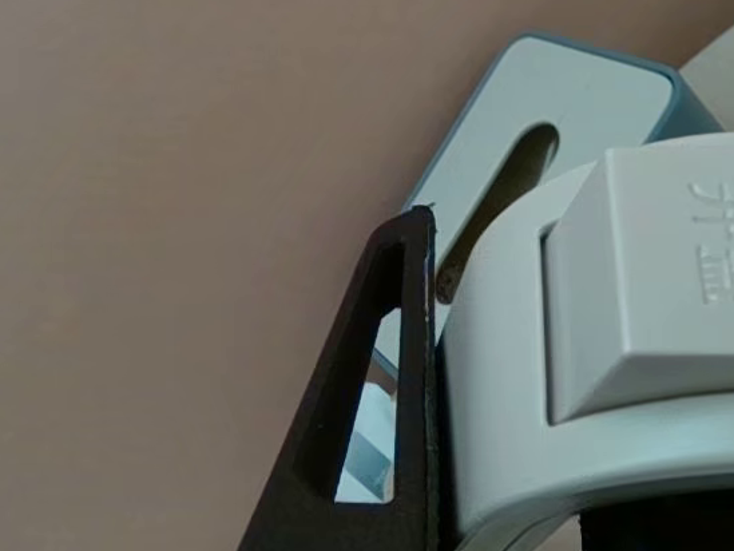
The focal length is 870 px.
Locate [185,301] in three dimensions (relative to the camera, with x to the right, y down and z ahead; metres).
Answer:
(-0.093, 0.014, 0.464)

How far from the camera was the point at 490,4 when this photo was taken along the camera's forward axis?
0.44 meters

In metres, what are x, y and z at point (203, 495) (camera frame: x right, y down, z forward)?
(-0.098, 0.135, 0.542)

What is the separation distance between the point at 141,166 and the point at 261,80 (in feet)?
0.23

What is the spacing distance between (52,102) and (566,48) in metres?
0.24

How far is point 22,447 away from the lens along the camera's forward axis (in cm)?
47.0

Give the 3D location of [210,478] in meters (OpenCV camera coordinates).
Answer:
(-0.093, 0.123, 0.537)

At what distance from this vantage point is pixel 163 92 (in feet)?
1.32

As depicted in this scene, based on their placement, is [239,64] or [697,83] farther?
[697,83]

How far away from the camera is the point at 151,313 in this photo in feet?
1.51

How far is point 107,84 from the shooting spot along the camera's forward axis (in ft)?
1.28

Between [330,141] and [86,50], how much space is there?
0.13 metres

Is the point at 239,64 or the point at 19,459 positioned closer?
the point at 239,64

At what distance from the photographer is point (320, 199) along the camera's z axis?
1.523ft

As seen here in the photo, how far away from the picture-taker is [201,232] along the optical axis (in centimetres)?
44.6

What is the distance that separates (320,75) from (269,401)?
0.20m

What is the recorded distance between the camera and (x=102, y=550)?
1.747 feet

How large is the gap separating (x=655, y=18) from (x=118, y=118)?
0.30m

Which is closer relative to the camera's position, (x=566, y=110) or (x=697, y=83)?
(x=566, y=110)

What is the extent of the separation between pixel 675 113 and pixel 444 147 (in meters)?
0.14

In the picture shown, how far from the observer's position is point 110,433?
19.26 inches
